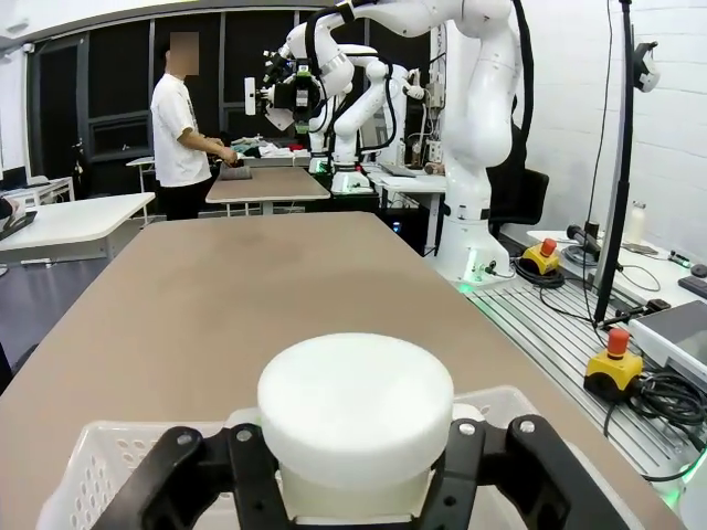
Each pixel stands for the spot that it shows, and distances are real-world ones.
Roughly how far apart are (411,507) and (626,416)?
592 millimetres

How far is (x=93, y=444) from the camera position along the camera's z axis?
0.191 m

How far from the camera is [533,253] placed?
0.989 metres

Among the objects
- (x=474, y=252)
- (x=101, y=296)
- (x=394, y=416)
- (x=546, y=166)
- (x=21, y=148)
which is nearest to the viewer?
(x=394, y=416)

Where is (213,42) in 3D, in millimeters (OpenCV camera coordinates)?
(-1571, -2629, 3855)

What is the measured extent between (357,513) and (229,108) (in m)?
4.821

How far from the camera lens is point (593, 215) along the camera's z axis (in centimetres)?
264.7

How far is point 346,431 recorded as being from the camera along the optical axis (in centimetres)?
8.8

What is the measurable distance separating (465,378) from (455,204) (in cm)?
59.2

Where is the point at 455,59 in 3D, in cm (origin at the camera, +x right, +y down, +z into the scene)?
(126.2, -257.2, 423.1)

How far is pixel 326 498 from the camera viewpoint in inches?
3.52

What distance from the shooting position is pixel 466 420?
11.3cm

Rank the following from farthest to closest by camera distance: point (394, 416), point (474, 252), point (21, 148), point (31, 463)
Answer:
point (21, 148) → point (474, 252) → point (31, 463) → point (394, 416)

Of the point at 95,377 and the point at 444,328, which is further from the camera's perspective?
the point at 444,328

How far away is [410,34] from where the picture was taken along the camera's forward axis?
0.793m

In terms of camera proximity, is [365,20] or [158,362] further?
[365,20]

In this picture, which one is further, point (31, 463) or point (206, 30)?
point (206, 30)

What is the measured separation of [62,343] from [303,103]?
1.840 feet

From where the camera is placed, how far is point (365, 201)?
78.28 inches

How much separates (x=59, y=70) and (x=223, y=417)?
5.247 meters

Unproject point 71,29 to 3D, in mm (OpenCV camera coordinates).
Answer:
(-3237, -2812, 3148)

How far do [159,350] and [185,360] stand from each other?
43 millimetres

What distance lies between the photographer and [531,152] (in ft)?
10.701
